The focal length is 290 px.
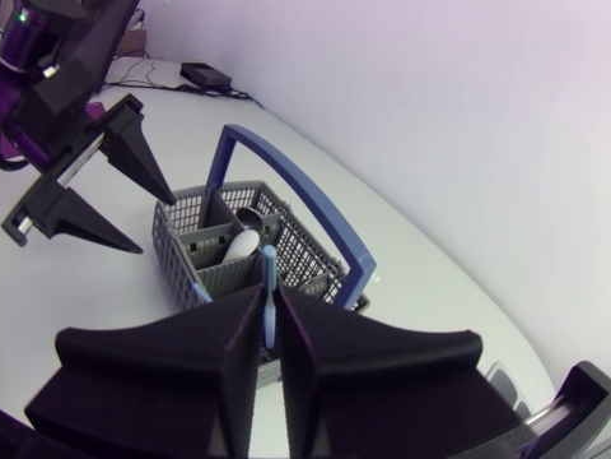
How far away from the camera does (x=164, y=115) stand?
2.281ft

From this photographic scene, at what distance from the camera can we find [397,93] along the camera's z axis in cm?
64.6

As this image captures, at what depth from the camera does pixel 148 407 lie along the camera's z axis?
0.034 meters

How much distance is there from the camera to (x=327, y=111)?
80.4 centimetres

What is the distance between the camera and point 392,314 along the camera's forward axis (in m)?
0.454

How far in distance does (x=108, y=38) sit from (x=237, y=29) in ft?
1.735

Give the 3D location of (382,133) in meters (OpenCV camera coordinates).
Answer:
(0.206, -0.248, 0.712)

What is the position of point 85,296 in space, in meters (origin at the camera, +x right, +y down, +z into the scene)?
(-0.270, 0.089, 0.278)

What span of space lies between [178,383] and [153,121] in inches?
30.73

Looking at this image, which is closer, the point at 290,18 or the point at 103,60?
the point at 103,60

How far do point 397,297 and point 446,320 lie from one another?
0.115 metres

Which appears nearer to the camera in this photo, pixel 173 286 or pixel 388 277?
pixel 173 286

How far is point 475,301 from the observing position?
0.564 meters

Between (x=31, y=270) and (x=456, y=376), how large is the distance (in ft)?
1.467

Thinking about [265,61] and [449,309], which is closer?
[449,309]

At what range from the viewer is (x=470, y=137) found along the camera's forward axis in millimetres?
561

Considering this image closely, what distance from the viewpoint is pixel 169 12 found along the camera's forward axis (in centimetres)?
126.1
